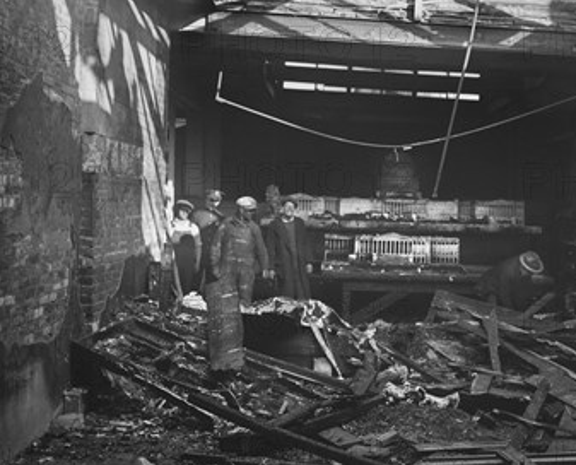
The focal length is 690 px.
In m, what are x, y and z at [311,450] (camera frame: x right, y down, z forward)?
(0.20, 1.67, 5.54)

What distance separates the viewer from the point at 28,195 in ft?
17.9

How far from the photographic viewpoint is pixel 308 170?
16.8m

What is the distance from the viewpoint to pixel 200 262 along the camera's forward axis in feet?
38.3

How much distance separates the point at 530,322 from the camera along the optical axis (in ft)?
32.9

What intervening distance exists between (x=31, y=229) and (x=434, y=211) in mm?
8510

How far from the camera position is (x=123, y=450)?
575 cm

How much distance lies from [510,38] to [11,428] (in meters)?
7.35

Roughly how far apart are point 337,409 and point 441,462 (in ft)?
4.28

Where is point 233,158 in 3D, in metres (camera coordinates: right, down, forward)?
(-1.30, -1.80, 16.69)

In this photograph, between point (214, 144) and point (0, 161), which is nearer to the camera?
point (0, 161)

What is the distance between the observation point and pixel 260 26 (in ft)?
30.2

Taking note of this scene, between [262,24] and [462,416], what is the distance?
5.58 meters

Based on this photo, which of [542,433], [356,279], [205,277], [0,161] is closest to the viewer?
[0,161]

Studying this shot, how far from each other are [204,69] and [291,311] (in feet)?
15.2

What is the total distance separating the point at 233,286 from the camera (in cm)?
779

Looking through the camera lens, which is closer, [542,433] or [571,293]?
[542,433]

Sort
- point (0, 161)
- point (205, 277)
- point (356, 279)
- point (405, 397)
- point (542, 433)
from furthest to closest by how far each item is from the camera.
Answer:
1. point (356, 279)
2. point (205, 277)
3. point (405, 397)
4. point (542, 433)
5. point (0, 161)

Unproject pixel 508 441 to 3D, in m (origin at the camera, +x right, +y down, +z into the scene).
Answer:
(1.81, 1.71, 5.73)

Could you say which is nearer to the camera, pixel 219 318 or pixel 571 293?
pixel 219 318

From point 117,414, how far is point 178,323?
200 cm

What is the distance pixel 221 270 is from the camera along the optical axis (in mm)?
8215

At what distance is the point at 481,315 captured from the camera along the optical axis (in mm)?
10165
